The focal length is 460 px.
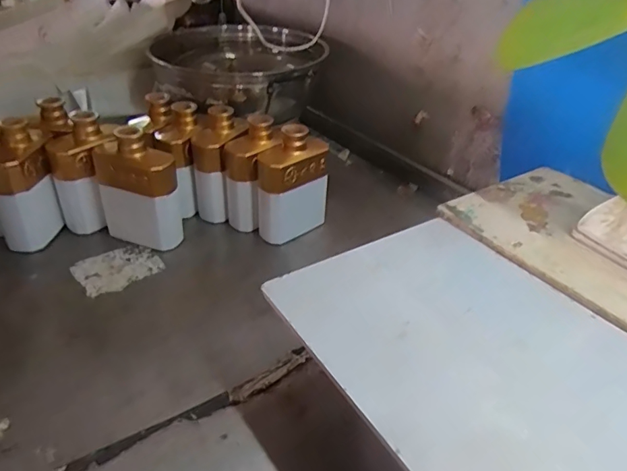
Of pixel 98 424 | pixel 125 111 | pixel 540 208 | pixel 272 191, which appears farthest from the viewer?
pixel 125 111

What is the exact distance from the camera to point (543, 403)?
53.2 cm

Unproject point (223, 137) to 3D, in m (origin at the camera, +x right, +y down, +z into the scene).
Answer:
(-0.131, -0.143, 0.665)

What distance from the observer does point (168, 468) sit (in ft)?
1.343

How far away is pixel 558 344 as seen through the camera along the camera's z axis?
1.728ft

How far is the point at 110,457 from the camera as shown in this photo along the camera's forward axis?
16.32 inches

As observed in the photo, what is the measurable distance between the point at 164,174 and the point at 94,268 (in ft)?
0.543

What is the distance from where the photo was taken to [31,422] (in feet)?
1.519

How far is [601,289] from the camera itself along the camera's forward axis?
0.423 m

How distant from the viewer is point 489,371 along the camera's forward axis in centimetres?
54.4

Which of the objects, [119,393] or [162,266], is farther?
[162,266]

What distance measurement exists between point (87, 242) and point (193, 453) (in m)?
0.379

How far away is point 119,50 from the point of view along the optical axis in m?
0.820

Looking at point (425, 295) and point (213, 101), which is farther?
point (213, 101)

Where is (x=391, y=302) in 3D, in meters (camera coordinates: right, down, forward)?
(0.088, 0.076, 0.520)

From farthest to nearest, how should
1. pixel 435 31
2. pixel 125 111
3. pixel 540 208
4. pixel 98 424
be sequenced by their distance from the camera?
1. pixel 125 111
2. pixel 435 31
3. pixel 540 208
4. pixel 98 424

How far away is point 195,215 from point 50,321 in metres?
0.252

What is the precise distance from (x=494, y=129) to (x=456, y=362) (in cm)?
35.5

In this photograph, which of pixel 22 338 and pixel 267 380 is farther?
pixel 22 338

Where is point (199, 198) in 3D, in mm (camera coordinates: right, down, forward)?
(-173, -57, 697)

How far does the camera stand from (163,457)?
41.9cm

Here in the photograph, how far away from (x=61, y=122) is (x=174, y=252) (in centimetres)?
24.7

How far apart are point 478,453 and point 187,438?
340 mm
